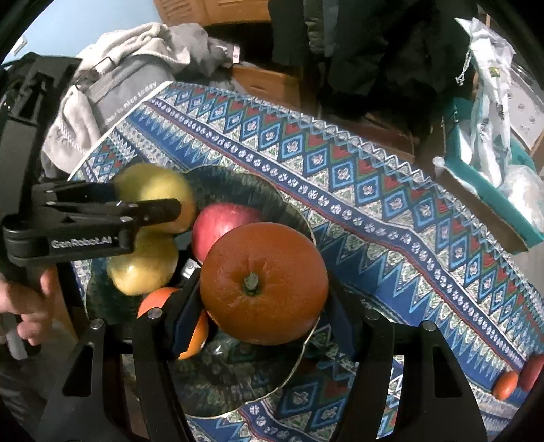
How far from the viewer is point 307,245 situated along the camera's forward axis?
9.1cm

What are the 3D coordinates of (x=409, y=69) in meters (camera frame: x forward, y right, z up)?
(0.286, 0.326, 0.336)

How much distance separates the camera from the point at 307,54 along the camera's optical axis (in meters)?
0.385

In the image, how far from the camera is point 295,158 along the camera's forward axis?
0.816 ft

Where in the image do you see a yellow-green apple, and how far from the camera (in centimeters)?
[142, 268], 16.1 centimeters

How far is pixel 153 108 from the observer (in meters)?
0.341

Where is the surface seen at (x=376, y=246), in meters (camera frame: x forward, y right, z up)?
(0.177, 0.106, -0.025)

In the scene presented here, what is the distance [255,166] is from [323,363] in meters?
0.230

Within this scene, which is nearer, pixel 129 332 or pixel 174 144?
pixel 129 332

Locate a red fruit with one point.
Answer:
(534, 370)

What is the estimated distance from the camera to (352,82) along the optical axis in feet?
1.115

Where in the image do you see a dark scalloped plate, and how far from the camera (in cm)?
[237, 183], 25.0 cm

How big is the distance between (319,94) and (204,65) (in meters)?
0.419

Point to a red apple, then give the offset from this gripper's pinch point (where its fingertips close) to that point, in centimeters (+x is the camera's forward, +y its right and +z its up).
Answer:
(221,221), offset (3.3, -3.4, 3.5)

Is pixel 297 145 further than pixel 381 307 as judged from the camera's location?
Yes

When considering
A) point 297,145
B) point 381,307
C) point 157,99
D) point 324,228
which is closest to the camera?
point 381,307

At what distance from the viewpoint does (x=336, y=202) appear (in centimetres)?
21.8

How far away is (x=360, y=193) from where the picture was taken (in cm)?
21.4

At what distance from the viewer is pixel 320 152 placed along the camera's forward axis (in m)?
0.242

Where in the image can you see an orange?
(159,299)

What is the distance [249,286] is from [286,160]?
203 mm

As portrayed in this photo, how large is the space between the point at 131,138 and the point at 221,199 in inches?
10.30
